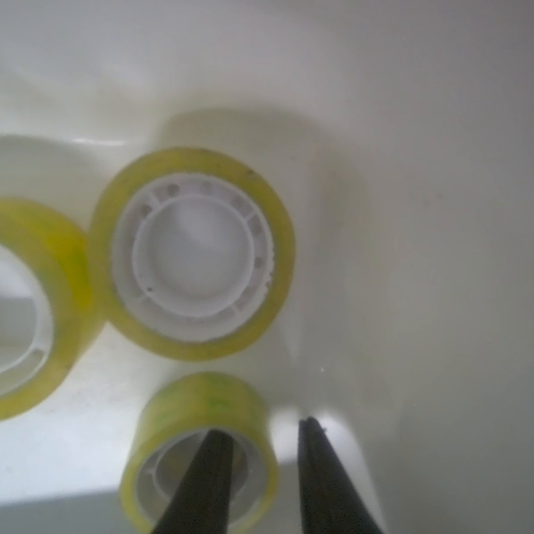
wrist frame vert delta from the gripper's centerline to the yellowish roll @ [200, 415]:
up by 1.9 cm
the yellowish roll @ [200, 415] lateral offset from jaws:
left by 1.7 cm
